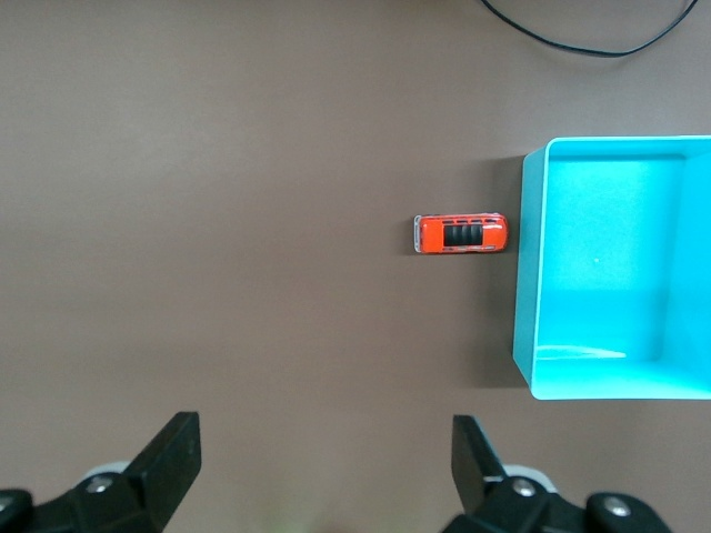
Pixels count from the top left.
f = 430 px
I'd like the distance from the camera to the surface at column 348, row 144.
59.0 cm or so.
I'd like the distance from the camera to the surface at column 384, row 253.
61.5 cm or so.
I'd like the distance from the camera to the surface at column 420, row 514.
68.5 cm or so.
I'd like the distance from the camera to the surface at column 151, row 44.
57.1 cm or so.
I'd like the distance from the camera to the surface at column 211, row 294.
62.8 cm or so.
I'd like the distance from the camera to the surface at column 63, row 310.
63.6 cm or so.
